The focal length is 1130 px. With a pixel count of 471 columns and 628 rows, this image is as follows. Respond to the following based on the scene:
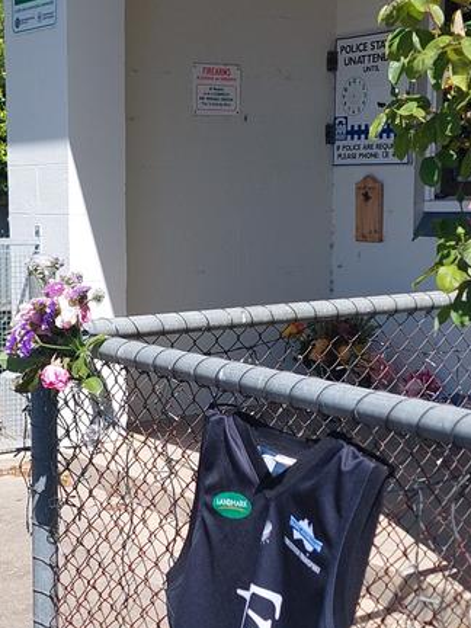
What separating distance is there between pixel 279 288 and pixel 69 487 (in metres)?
4.68

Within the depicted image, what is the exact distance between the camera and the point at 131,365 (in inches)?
95.5

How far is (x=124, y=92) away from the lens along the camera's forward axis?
6.77 metres

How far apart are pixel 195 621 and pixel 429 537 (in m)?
2.19

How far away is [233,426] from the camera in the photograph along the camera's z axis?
7.04ft

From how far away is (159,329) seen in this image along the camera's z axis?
2799 mm

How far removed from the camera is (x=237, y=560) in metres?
2.10

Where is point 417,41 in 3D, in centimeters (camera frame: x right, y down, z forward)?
(39, -59, 251)

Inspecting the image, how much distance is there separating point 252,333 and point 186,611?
5308 millimetres

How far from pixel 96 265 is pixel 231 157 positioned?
49.2 inches

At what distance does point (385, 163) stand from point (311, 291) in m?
0.98

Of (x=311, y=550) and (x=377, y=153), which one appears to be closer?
(x=311, y=550)

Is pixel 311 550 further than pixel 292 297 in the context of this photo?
No

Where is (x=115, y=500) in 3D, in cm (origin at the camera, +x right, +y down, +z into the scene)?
(-63, 98, 590)

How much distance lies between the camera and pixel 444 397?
5.64 m

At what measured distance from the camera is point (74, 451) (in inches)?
108

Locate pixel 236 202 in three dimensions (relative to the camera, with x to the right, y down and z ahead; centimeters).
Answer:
(0, -72, 734)

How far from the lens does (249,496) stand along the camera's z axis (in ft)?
6.85

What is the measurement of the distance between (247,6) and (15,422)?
119 inches

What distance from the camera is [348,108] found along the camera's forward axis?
756 centimetres
